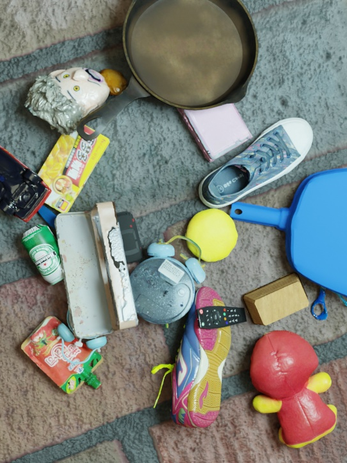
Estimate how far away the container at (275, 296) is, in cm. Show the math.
Opposite edges: (248, 313), (303, 288)
Physical size ≈ 10.8 cm
Size in pixels = √((303 - 248)² + (313 - 288)²) = 60 px
Focal length ≈ 590 px
Distance from the camera = focal length · physical size / size in pixels = 590 · 10.8 / 60 = 106.2 cm
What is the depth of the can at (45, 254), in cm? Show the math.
Opposite edges: (31, 227), (61, 280)
Physical size ≈ 10.5 cm
Size in pixels = √((61 - 31)² + (280 - 227)²) = 61 px
Distance from the camera = focal length · physical size / size in pixels = 590 · 10.5 / 61 = 101.6 cm
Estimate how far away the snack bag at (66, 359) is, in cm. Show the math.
Opposite edges: (34, 330), (97, 388)
Physical size ≈ 15.1 cm
Size in pixels = √((97 - 34)² + (388 - 330)²) = 86 px
Distance from the camera = focal length · physical size / size in pixels = 590 · 15.1 / 86 = 103.6 cm
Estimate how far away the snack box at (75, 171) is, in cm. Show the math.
Opposite edges: (100, 134), (55, 209)
Physical size ≈ 15.3 cm
Size in pixels = √((100 - 55)² + (209 - 134)²) = 87 px
Distance from the camera = focal length · physical size / size in pixels = 590 · 15.3 / 87 = 103.8 cm
